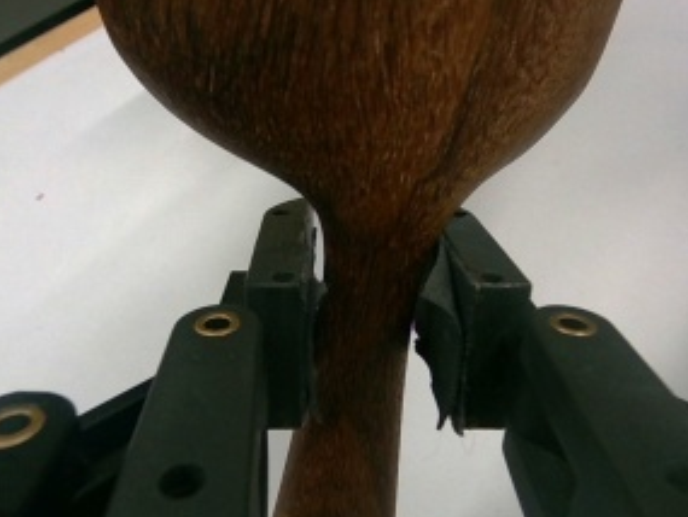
further back: pixel 525,90 or pixel 662,324 = pixel 662,324
further back: pixel 307,42 or pixel 573,153 = pixel 573,153
further back: pixel 261,182 or pixel 273,20 = pixel 261,182
depth reading for pixel 616,320 = 0.186 metres
distance pixel 662,324 to pixel 273,20 = 0.172 metres
Euclidean distance pixel 261,182 to pixel 525,90 = 0.190 metres
